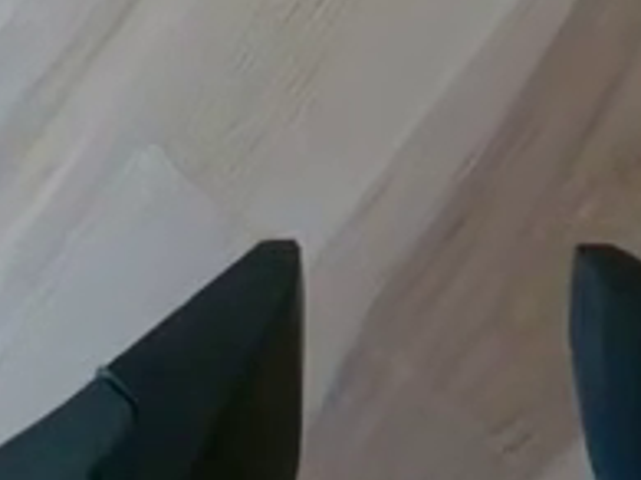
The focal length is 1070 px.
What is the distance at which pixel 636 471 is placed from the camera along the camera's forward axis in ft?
0.297

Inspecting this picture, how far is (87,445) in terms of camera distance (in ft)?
0.218

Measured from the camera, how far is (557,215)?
0.186 metres

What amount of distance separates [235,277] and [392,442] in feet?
0.348

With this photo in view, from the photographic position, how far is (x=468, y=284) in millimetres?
191

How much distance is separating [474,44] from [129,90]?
7.1 centimetres

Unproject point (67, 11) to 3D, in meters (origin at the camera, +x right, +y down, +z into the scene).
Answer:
(-0.053, -0.048, 0.220)

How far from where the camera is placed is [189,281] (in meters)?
0.210

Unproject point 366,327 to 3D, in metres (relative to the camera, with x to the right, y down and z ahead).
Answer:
(0.009, 0.015, 0.197)

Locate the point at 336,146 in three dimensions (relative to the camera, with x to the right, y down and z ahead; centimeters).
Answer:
(0.3, -1.8, 20.0)

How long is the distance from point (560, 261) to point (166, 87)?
0.084 m

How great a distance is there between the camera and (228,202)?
207mm

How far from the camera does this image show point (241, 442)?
7.5 cm

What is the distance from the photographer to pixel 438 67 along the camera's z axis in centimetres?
19.3

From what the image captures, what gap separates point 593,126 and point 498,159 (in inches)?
0.70

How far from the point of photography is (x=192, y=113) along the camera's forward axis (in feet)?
0.688
